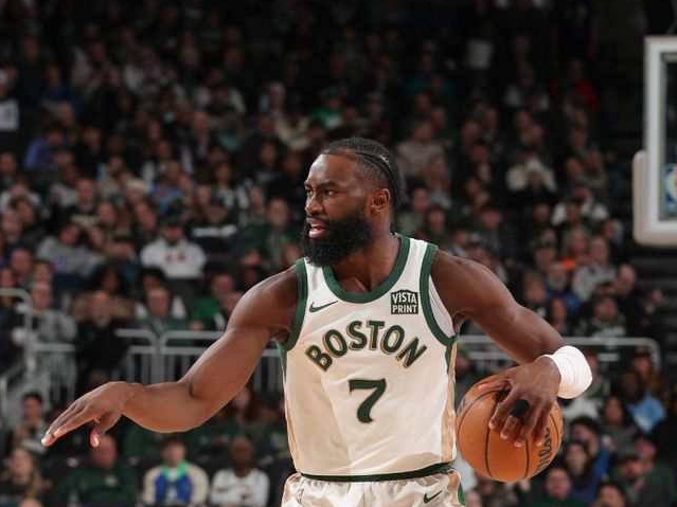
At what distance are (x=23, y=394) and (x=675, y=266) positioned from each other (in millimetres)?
7292

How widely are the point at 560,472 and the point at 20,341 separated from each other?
15.4 ft

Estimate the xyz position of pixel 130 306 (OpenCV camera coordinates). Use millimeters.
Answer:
(-1786, 456, 12916)

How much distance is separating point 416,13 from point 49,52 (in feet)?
14.3

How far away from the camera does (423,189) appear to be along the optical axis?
14320 mm

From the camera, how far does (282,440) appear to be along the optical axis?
39.0 feet

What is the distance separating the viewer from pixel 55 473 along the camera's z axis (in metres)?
11.7

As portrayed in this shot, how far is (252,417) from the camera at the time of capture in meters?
12.1

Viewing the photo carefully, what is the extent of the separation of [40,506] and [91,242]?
3.43m

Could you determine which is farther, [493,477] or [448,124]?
[448,124]

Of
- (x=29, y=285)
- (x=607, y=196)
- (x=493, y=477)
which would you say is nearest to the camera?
(x=493, y=477)

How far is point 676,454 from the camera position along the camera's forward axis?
39.7 feet

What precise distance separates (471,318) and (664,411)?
751 cm

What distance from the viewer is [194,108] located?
16031 mm

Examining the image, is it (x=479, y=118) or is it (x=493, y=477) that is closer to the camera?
(x=493, y=477)

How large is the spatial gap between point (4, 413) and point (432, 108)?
5.98 m

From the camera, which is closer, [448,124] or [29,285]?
[29,285]

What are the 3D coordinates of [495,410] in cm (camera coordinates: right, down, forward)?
(50, 50, 472)

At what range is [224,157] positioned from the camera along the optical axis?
14.8 m

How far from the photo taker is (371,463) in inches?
201

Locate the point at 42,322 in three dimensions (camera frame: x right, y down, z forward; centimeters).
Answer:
(-251, 58, 1275)

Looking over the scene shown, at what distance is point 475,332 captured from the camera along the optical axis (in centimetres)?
1308

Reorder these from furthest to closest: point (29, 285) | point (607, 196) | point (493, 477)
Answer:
1. point (607, 196)
2. point (29, 285)
3. point (493, 477)
